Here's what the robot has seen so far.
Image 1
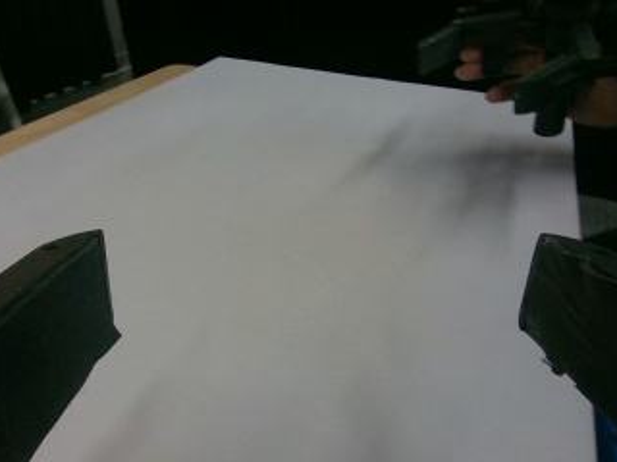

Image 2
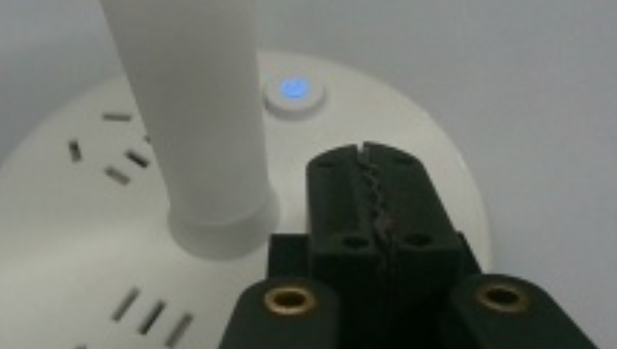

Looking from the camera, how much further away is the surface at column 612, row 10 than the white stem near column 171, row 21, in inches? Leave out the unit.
5.5
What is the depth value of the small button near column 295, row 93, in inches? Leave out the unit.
6.1
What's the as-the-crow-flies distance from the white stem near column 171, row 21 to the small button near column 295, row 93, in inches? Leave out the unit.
2.8
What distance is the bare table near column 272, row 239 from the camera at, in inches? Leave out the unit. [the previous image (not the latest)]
11.9
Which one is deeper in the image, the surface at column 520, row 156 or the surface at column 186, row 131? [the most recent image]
surface at column 520, row 156
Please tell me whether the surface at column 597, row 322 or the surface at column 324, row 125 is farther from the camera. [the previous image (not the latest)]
surface at column 324, row 125
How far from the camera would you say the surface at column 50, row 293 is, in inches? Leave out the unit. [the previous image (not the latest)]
2.7
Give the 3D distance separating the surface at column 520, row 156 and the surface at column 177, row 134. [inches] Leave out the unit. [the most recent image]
4.5
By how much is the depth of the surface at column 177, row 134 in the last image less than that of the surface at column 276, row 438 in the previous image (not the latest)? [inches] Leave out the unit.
3.2
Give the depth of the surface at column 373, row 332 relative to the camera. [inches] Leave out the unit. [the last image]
3.0
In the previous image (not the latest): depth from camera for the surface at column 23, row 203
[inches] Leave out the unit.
12.7
